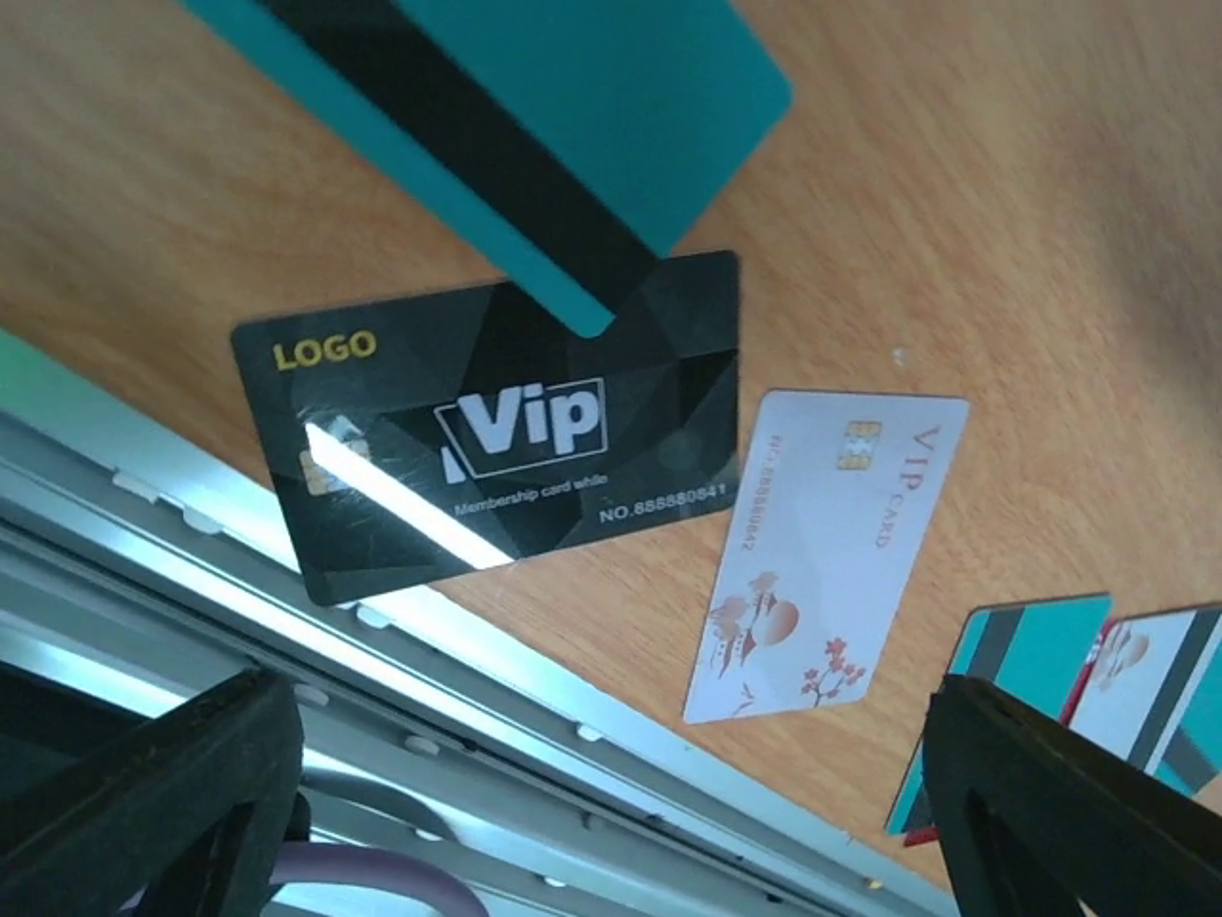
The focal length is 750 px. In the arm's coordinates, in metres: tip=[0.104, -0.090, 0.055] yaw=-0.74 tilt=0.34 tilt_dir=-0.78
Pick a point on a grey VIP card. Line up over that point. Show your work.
Grey VIP card: pixel (447, 434)
Going straight down, the gripper lands at: (517, 512)
Offset right in the image ≈ -0.012 m
Offset up in the image ≈ 0.018 m
Image right, in the arm's axes = (cos(yaw), sin(yaw)) = (cos(-0.74), sin(-0.74)) = (0.738, -0.674)
Image up, in the arm's axes = (-sin(yaw), cos(yaw)) = (0.674, 0.738)
Move = offset right · image right + offset up · image up = -0.012 · (0.738, -0.674) + 0.018 · (0.674, 0.738) = (0.003, 0.021) m
New position = tip + move = (0.104, -0.090) + (0.003, 0.021) = (0.107, -0.069) m
Length of the move = √(0.003² + 0.021²) = 0.021 m
Lined up before moving (within 0.02 m)? 0.021 ≥ 0.02, so no
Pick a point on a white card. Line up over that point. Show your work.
White card: pixel (846, 469)
Going straight down, the gripper lands at: (517, 512)
Offset right in the image ≈ 0.071 m
Offset up in the image ≈ -0.003 m
Image right, in the arm's axes = (cos(yaw), sin(yaw)) = (cos(-0.74), sin(-0.74)) = (0.738, -0.674)
Image up, in the arm's axes = (-sin(yaw), cos(yaw)) = (0.674, 0.738)
Move = offset right · image right + offset up · image up = 0.071 · (0.738, -0.674) + (-0.003) · (0.674, 0.738) = (0.050, -0.050) m
New position = tip + move = (0.104, -0.090) + (0.050, -0.050) = (0.154, -0.140) m
Length of the move = √(0.050² + (-0.050)²) = 0.071 m
Lined up before moving (within 0.02 m)? 0.071 ≥ 0.02, so no
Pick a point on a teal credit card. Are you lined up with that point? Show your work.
Teal credit card: pixel (569, 132)
Going straight down, the gripper lands at: (517, 512)
Offset right in the image ≈ 0.011 m
Offset up in the image ≈ 0.066 m
Image right, in the arm's axes = (cos(yaw), sin(yaw)) = (cos(-0.74), sin(-0.74)) = (0.738, -0.674)
Image up, in the arm's axes = (-sin(yaw), cos(yaw)) = (0.674, 0.738)
Move = offset right · image right + offset up · image up = 0.011 · (0.738, -0.674) + 0.066 · (0.674, 0.738) = (0.053, 0.041) m
New position = tip + move = (0.104, -0.090) + (0.053, 0.041) = (0.157, -0.049) m
Length of the move = √(0.053² + 0.041²) = 0.067 m
Lined up (within 0.02 m)? 0.067 ≥ 0.02, so no
